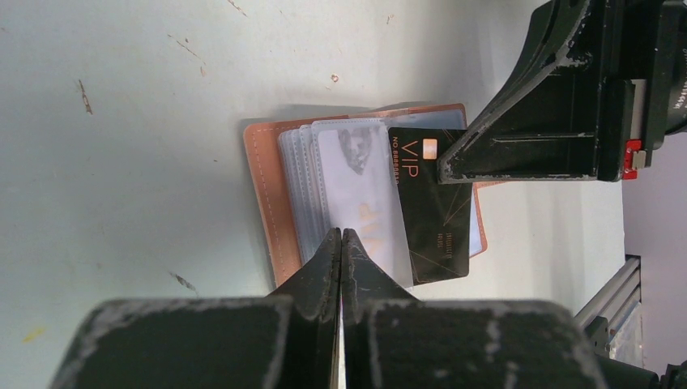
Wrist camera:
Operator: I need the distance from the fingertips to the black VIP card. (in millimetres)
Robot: 70 mm
